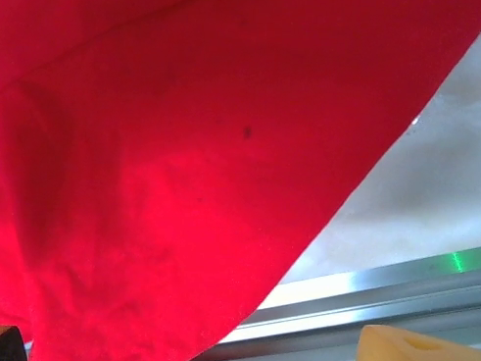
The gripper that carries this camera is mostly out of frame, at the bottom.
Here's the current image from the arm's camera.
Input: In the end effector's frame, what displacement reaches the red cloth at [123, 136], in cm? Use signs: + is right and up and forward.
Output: (-1.9, 4.1, 3.8)
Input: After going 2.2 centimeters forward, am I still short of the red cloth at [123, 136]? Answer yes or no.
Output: yes
